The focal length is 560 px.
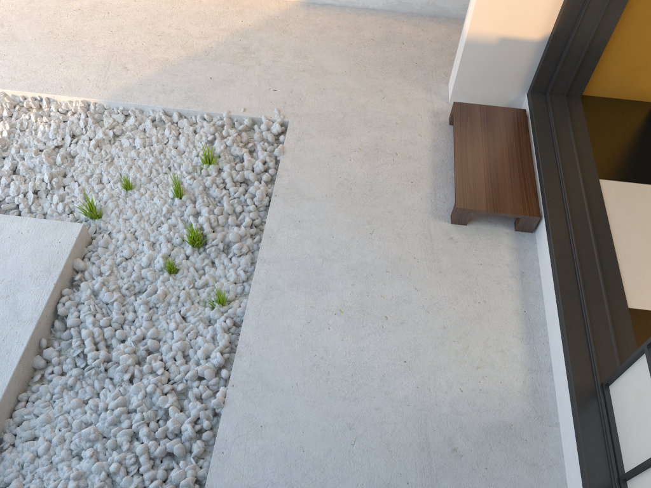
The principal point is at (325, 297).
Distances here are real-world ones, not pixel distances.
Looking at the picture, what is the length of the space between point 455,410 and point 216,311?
0.94 meters

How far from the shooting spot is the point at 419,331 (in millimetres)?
2100

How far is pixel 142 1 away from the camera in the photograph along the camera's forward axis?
3.28m

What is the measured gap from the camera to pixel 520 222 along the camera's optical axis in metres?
2.35

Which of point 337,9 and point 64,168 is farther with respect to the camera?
point 337,9

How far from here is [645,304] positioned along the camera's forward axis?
205cm

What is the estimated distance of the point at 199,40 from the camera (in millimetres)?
3083

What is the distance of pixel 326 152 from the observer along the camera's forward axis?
262cm

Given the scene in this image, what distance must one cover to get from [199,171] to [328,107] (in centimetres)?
75

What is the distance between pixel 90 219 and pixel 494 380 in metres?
1.75

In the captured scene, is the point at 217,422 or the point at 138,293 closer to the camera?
the point at 217,422

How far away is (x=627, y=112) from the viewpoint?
2.67m

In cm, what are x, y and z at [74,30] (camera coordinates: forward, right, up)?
(309, -138, 146)

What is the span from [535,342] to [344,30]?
212 cm

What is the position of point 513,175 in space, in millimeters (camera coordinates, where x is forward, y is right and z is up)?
(2445, 818, 532)

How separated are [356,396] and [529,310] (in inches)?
30.5

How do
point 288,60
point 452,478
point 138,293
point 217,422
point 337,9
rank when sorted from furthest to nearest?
point 337,9
point 288,60
point 138,293
point 217,422
point 452,478

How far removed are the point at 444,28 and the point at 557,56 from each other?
0.91 metres

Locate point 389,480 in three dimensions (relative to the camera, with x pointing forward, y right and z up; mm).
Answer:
(1785, 203, -584)

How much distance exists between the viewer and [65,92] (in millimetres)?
2788

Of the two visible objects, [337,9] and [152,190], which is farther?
[337,9]

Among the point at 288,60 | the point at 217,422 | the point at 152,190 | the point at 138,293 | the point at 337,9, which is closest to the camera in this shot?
the point at 217,422

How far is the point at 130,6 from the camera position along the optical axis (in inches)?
128
